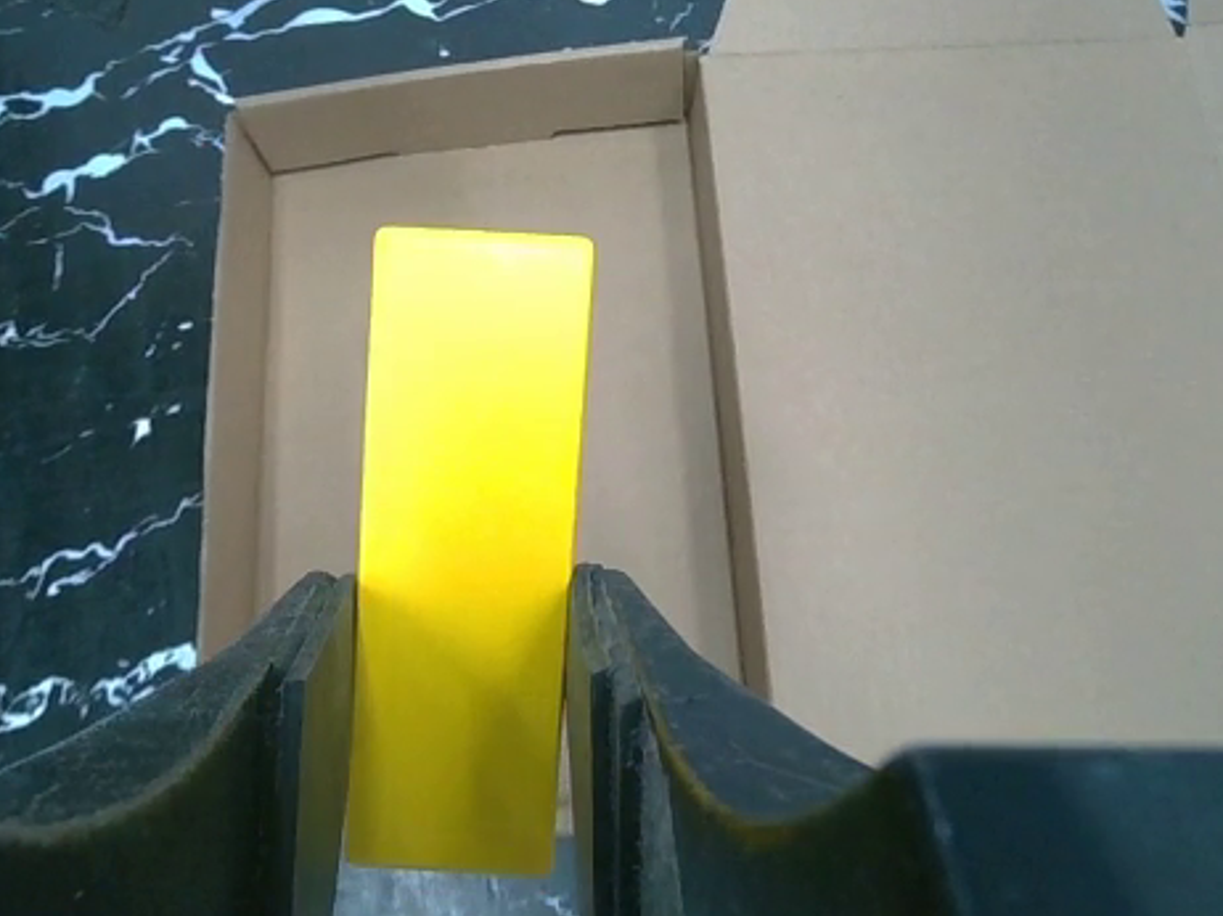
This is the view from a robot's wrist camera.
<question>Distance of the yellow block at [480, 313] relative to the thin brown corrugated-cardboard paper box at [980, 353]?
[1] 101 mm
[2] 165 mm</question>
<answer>2</answer>
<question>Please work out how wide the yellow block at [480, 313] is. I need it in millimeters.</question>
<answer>28 mm</answer>
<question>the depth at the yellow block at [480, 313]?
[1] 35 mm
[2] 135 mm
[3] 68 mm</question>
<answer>2</answer>
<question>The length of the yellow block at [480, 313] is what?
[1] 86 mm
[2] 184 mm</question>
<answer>1</answer>
